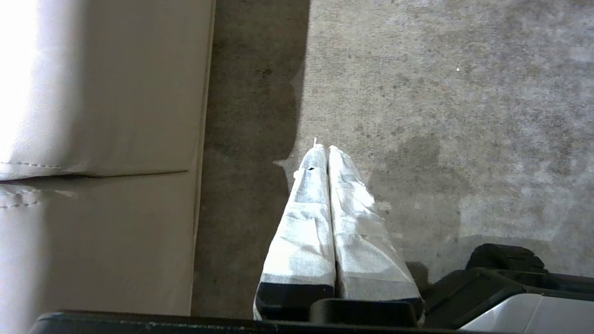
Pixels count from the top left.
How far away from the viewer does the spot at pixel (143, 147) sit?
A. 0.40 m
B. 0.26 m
B

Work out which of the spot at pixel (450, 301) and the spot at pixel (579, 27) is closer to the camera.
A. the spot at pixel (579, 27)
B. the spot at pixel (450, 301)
B

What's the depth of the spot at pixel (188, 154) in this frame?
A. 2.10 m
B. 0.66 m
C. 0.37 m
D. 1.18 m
C

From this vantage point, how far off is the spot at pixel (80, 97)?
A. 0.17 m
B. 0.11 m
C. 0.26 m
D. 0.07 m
A

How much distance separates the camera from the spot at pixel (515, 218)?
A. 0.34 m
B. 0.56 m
B

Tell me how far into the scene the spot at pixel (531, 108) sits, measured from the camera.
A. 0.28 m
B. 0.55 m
B

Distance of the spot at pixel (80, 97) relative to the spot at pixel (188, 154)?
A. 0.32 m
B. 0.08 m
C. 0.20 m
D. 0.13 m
C

